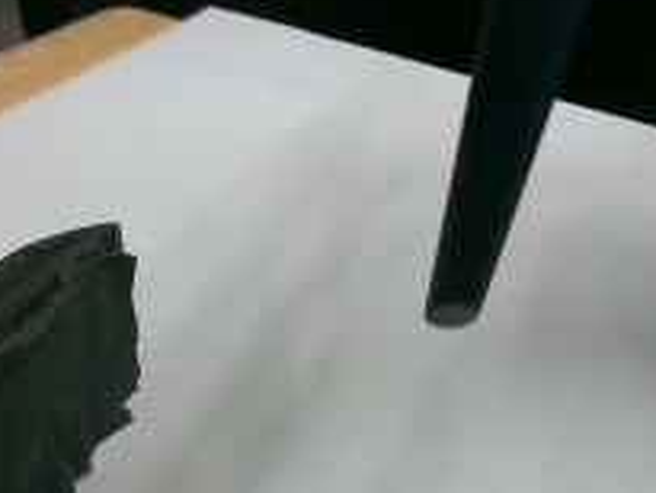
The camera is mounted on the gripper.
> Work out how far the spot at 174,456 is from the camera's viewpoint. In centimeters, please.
27.2 centimeters
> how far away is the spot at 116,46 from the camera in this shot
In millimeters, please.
600 millimeters
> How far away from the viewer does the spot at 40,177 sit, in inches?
16.1 inches
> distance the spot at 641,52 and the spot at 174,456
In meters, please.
0.681 meters
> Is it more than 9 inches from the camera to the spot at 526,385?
yes
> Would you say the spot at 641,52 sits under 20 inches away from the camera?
no
